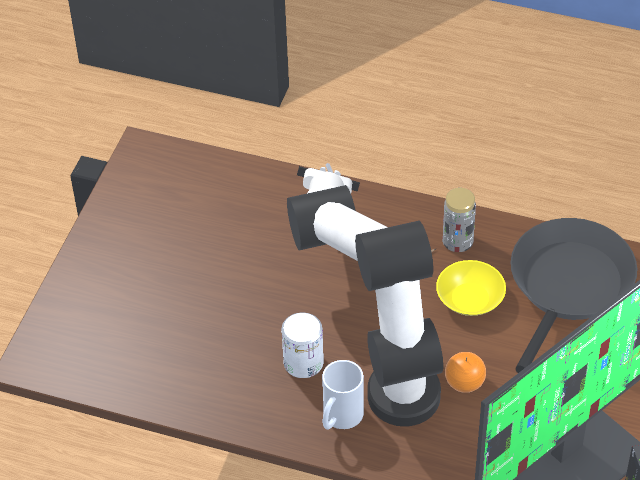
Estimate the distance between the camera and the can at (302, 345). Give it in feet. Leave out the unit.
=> 10.5
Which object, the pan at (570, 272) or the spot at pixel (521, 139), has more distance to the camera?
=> spot at pixel (521, 139)
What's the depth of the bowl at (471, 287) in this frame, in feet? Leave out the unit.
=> 11.1
